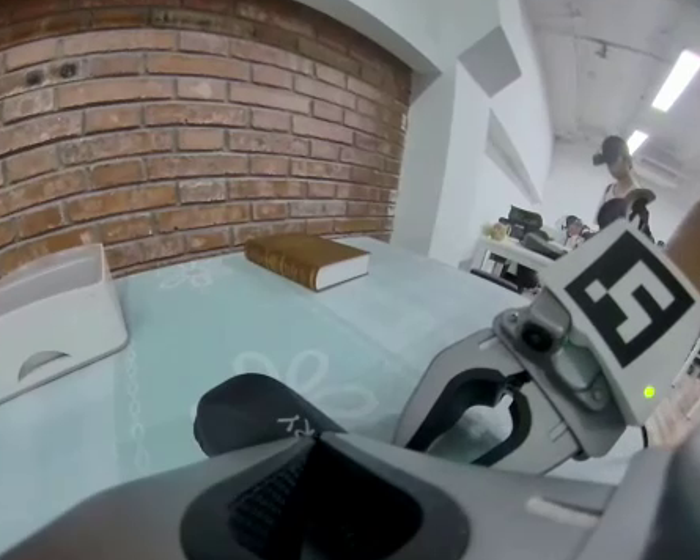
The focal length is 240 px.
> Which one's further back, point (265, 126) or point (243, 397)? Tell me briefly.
For point (265, 126) versus point (243, 397), the deeper object is point (265, 126).
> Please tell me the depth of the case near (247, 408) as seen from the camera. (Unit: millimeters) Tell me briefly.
The range from the camera to the case near (247, 408) is 109 mm.
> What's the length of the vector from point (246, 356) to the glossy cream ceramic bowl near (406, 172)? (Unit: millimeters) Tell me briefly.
I don't see a glossy cream ceramic bowl.
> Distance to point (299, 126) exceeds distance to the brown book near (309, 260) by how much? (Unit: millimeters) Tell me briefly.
Taking the brown book near (309, 260) as the reference, point (299, 126) is farther away by 208 mm.
